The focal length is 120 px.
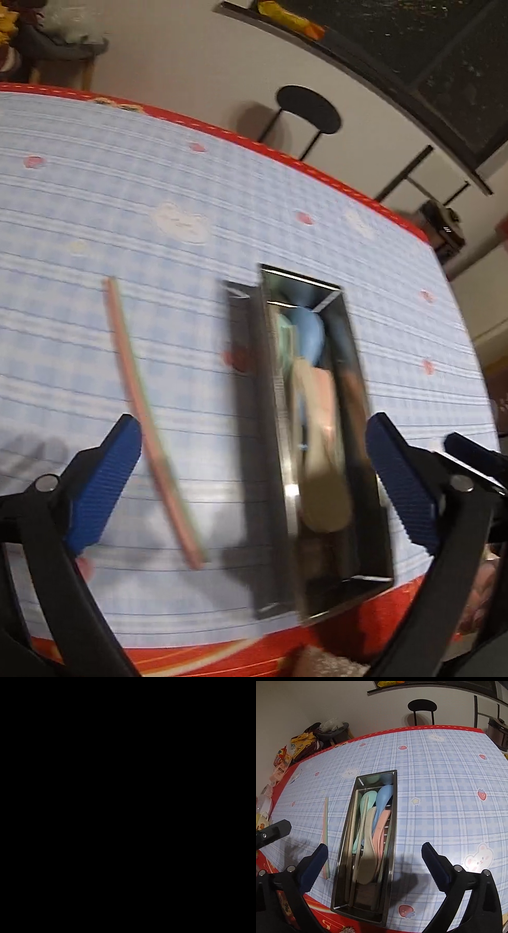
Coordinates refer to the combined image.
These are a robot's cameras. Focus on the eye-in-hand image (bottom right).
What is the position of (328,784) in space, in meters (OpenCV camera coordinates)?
(-0.179, -0.075, 0.365)

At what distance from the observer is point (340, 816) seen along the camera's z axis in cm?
27.9

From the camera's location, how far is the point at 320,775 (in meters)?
0.420

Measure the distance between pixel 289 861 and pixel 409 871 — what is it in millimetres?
338

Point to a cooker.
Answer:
(500, 733)

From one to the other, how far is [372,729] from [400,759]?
41.14 inches

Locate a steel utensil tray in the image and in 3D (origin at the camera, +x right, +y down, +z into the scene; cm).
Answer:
(392,835), at (1.7, 4.4, 17.6)

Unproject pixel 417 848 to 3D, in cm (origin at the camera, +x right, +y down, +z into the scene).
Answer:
(6.2, 7.2, 19.2)

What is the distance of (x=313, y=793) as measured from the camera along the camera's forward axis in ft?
1.217

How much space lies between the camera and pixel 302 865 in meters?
0.066

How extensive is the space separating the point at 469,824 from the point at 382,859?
176 millimetres

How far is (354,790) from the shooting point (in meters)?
0.251

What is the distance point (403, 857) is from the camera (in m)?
0.191

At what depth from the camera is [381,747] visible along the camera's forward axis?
15.33 inches

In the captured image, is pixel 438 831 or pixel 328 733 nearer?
pixel 438 831

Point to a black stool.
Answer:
[422, 706]

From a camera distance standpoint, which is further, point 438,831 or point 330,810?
point 330,810

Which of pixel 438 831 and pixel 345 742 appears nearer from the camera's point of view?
pixel 438 831

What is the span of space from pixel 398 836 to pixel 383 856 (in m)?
0.048

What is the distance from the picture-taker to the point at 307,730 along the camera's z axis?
858 millimetres
